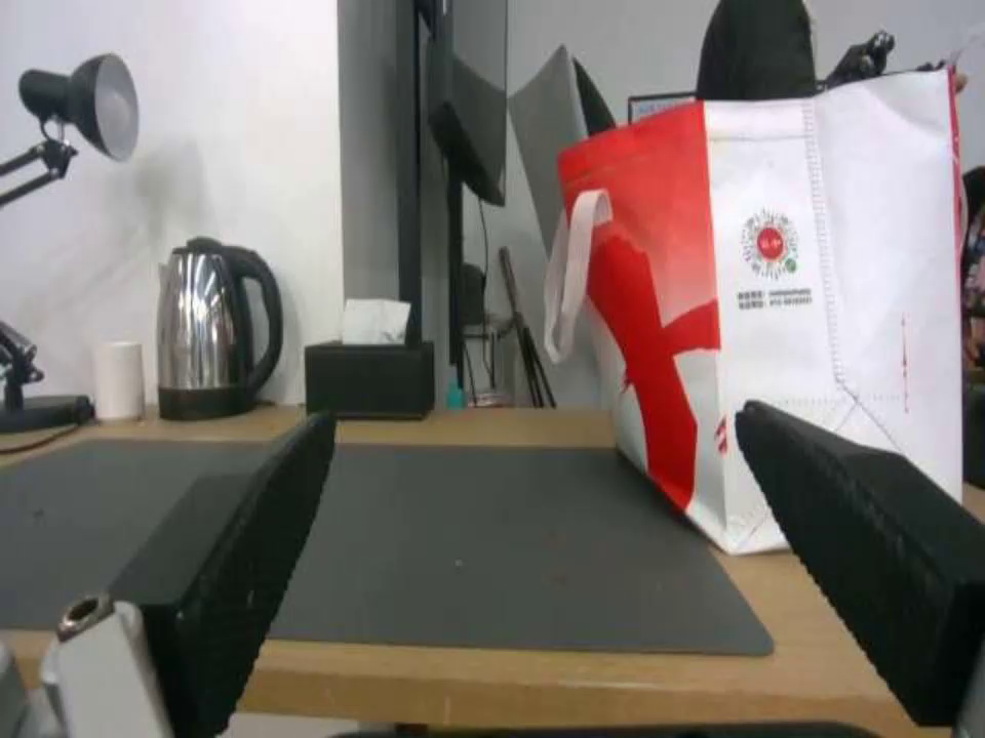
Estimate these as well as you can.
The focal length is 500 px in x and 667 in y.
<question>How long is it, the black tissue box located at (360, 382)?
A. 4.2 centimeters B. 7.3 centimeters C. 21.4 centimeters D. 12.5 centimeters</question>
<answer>C</answer>
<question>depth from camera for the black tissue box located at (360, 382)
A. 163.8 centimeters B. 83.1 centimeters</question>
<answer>B</answer>
